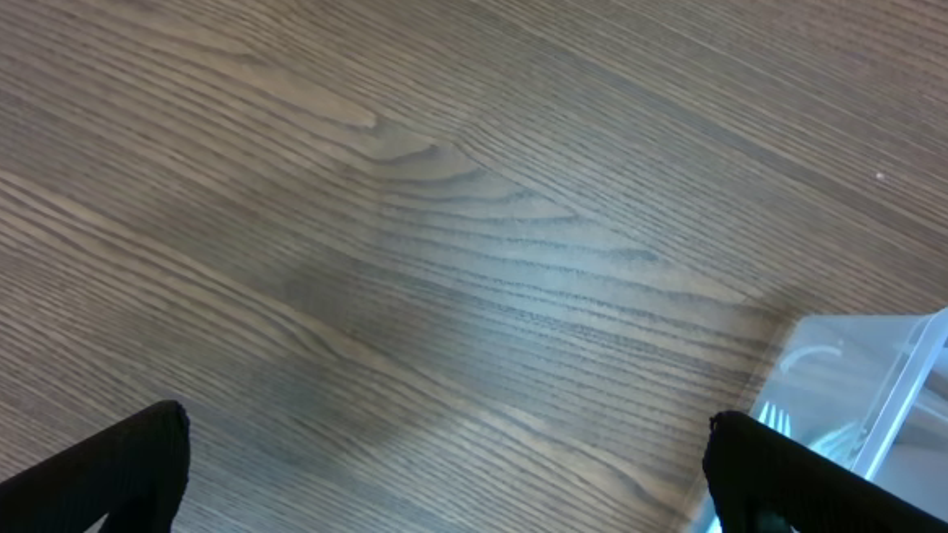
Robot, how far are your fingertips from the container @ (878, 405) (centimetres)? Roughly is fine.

23 centimetres.

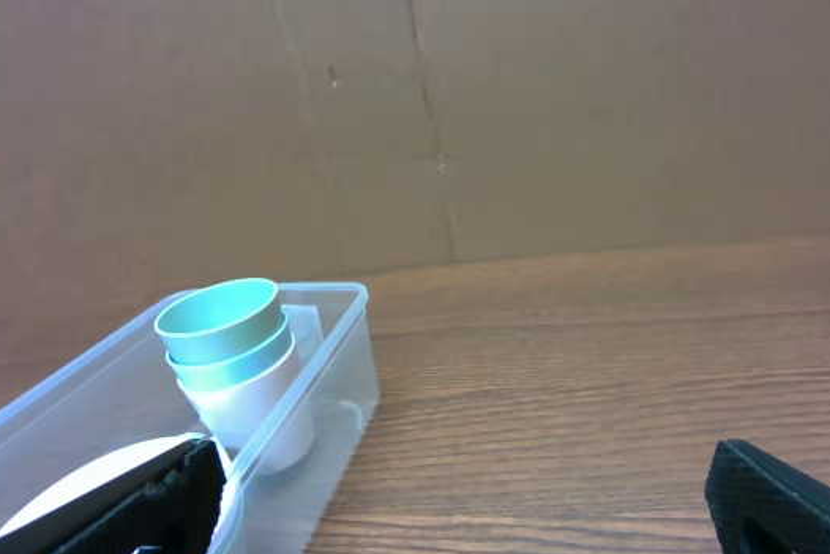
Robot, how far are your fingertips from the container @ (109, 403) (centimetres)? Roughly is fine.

37 centimetres.

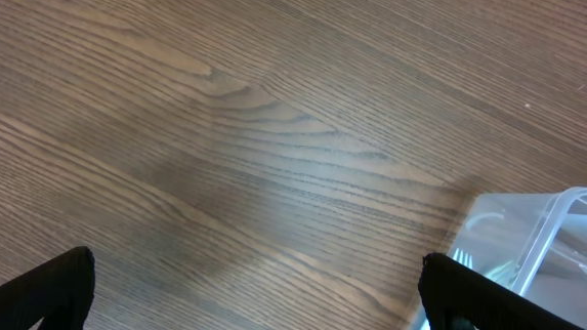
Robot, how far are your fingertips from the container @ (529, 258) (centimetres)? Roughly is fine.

23 centimetres.

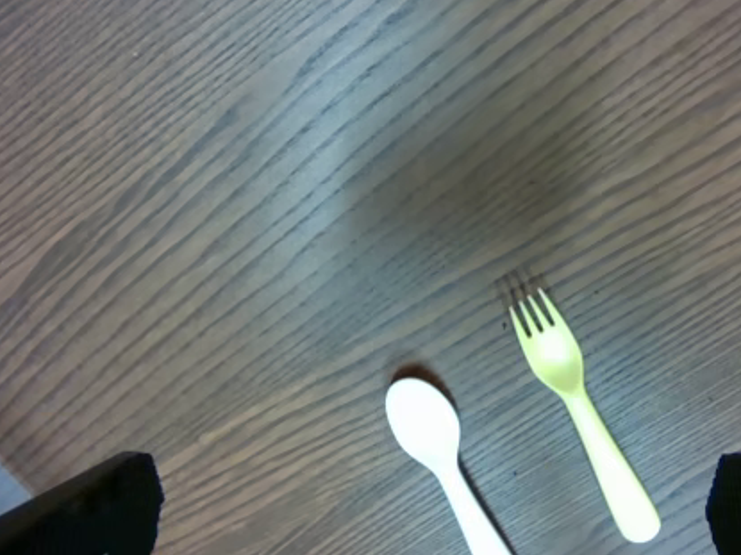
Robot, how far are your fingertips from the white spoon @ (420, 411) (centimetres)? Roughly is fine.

20 centimetres.

